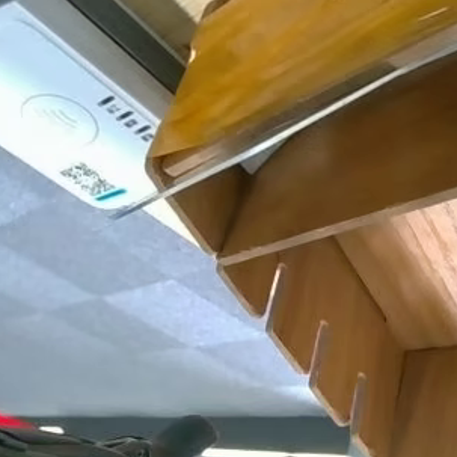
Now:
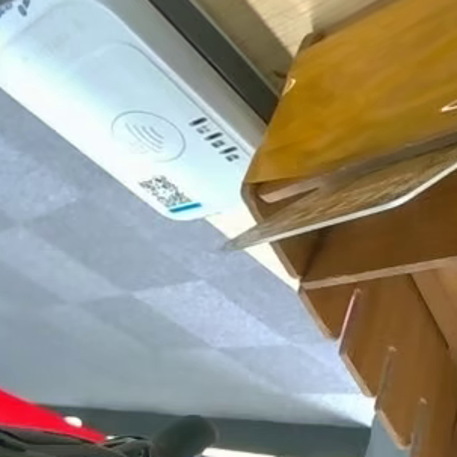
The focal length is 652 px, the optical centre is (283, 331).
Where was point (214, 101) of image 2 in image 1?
[120, 78]
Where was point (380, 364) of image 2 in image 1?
[312, 339]
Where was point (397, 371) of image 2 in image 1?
[330, 346]
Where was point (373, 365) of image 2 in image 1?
[303, 341]
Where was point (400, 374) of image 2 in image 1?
[334, 349]
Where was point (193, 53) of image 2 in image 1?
[92, 27]
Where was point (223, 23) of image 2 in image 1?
out of view
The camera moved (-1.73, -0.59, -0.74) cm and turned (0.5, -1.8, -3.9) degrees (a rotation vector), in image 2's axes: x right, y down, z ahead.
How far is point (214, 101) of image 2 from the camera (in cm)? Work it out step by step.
Same point in image 1: (120, 78)
Lens distortion: small
Without the rotation = (120, 78) rotated by (-0.5, 1.8, 3.9) degrees = (159, 77)
Shift in x = 159 - 214 = -55 px
Pixels from centre = 159 - 283 = -124 px
Depth = (focal length * move right - pixels from centre * move ahead) / shift = (652 * (-1.73) - (-124) * (-0.74)) / (-55) = (-1127.96 - 91.76) / (-55) = -1219.72 / (-55) = 22.2 cm
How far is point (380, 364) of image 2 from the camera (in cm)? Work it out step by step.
Same point in image 1: (312, 339)
Lens distortion: small
Without the rotation = (312, 339) rotated by (-0.5, 1.8, 3.9) degrees = (332, 347)
Shift in x = 332 - 380 = -48 px
Pixels from centre = 332 - 283 = 49 px
Depth = (focal length * move right - pixels from centre * move ahead) / shift = (652 * (-1.73) - 49 * (-0.74)) / (-48) = (-1127.96 - (-36.26)) / (-48) = -1091.7 / (-48) = 22.7 cm
